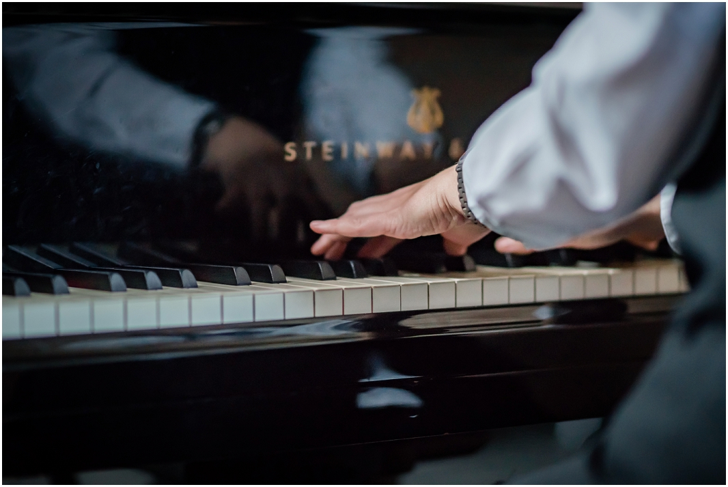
Out of the beaded bracelet near (463, 195) and point (350, 118), closest to the camera is the beaded bracelet near (463, 195).
Out of point (419, 135) and point (90, 227), closest to the camera is point (90, 227).
Straight-line distance, the white piano key near (349, 294) to the black piano key near (196, 269): 132 mm.
